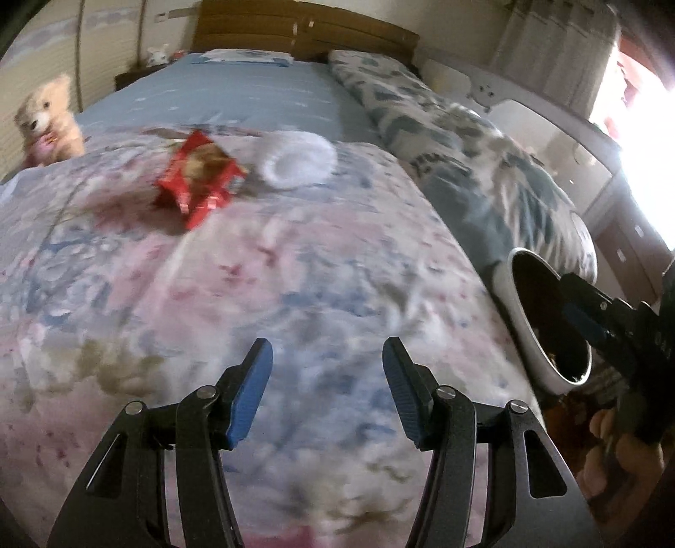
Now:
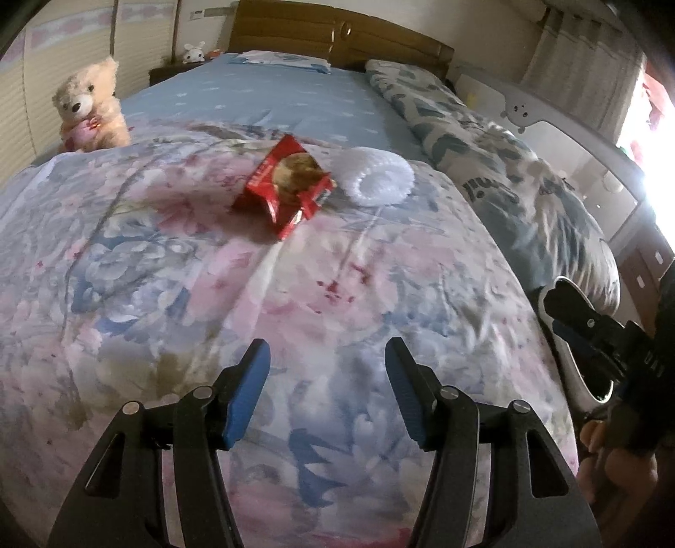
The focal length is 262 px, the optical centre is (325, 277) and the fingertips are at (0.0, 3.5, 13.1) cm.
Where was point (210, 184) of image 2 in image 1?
[141, 184]
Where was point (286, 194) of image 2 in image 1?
[199, 186]
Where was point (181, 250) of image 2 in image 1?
[109, 248]
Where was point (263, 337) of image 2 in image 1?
[164, 322]
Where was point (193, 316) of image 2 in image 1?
[111, 306]
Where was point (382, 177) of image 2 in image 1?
[298, 158]
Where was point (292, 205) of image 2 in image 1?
[204, 195]
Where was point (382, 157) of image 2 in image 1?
[296, 138]
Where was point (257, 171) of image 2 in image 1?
[169, 167]
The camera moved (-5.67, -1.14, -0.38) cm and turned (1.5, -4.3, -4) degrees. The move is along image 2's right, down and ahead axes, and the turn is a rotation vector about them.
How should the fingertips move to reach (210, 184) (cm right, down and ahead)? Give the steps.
In image 1: (141, 184)
Lens distortion: too large to triangulate
Depth by eye ≈ 23.9 cm
Right of the camera ≈ -11.8 cm
Down from the camera ≈ -9.6 cm
Offset = (right, down, depth) − fingertips = (-11.8, -9.6, 23.9) − (0.0, 3.5, 13.1) = (-11.8, -13.1, 10.8) cm
Would the fingertips close on that exact spot? no
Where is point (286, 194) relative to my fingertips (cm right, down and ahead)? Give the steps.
In image 1: (199, 186)
Lens distortion: too large to triangulate
Depth by eye ≈ 20.8 cm
Right of the camera ≈ -3.2 cm
Down from the camera ≈ -6.9 cm
Offset = (right, down, depth) − fingertips = (-3.2, -6.9, 20.8) − (0.0, 3.5, 13.1) = (-3.2, -10.4, 7.7) cm
Would the fingertips close on that exact spot? no
